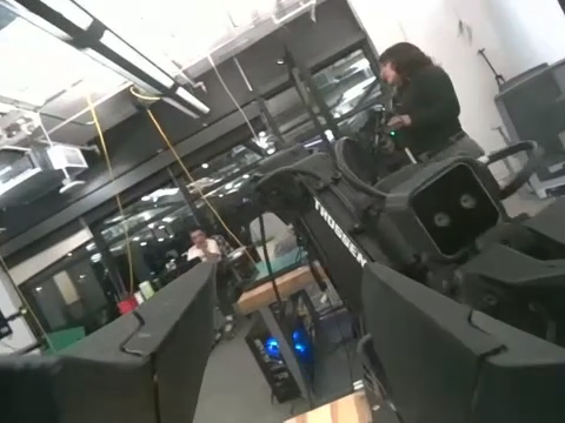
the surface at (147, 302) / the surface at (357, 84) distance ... 455.8 cm
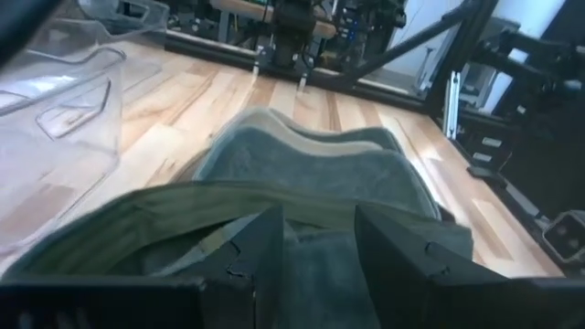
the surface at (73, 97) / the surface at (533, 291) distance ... 25.5 cm
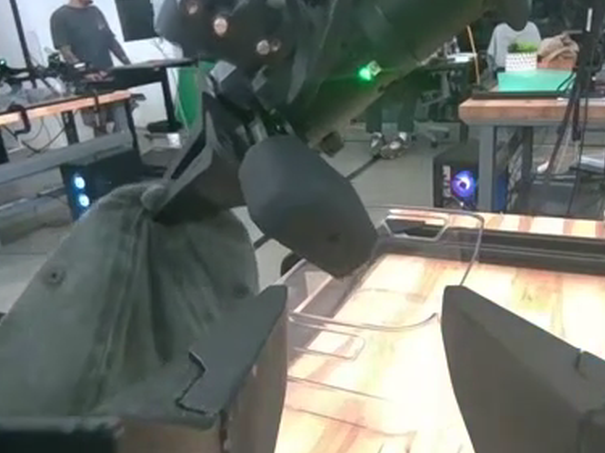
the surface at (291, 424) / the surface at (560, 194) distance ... 258.5 cm
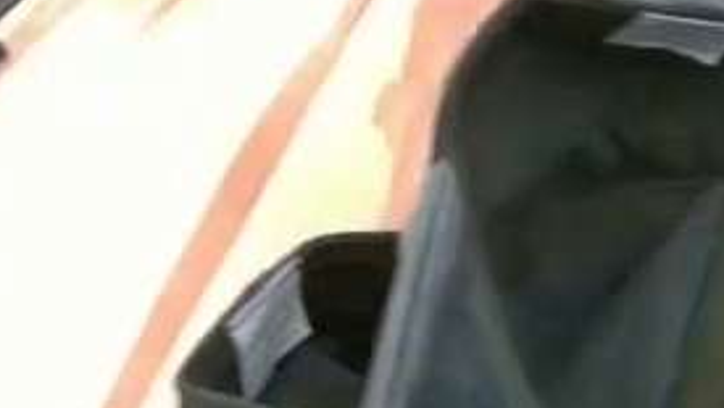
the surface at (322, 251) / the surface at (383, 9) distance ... 21.6 cm
